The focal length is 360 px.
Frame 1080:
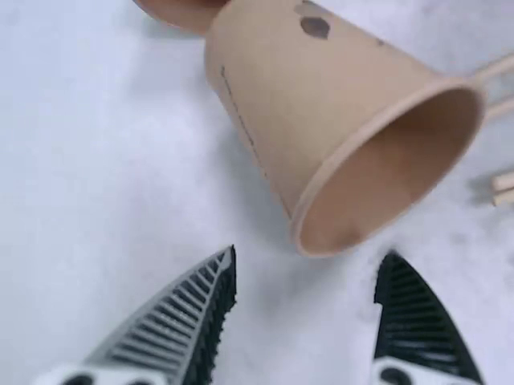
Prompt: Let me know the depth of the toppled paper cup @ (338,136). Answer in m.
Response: Approximately 0.095 metres

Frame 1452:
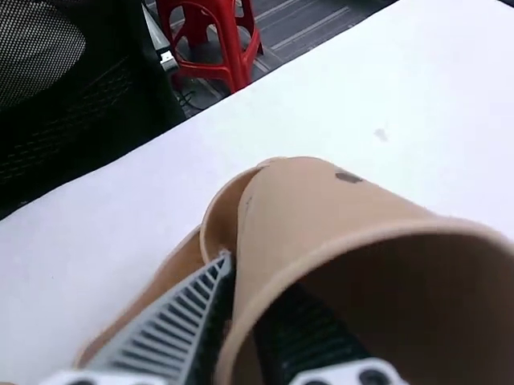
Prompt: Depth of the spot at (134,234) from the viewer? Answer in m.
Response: Approximately 0.331 metres

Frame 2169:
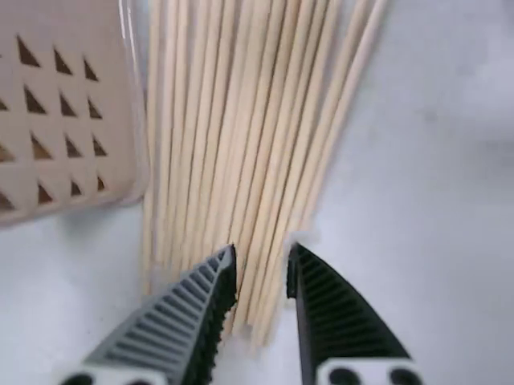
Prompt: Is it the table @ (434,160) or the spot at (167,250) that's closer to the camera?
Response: The table @ (434,160)

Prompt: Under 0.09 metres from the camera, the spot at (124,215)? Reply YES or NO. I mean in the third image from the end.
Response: NO

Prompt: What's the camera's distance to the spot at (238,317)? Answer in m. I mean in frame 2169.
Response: Approximately 0.209 metres

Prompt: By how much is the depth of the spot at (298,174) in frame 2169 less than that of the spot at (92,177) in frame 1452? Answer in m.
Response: 0.172 metres

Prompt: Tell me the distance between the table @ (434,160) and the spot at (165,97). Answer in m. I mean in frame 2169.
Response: Approximately 0.137 metres

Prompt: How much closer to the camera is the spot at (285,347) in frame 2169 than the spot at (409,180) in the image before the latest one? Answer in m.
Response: 0.130 metres

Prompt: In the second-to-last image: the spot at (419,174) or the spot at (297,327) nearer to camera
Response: The spot at (297,327)

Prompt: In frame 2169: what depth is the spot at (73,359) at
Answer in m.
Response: Approximately 0.235 metres

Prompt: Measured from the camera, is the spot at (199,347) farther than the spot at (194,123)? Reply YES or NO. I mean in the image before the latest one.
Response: NO

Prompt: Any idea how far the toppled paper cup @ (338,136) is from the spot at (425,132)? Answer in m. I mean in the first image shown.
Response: Approximately 0.063 metres

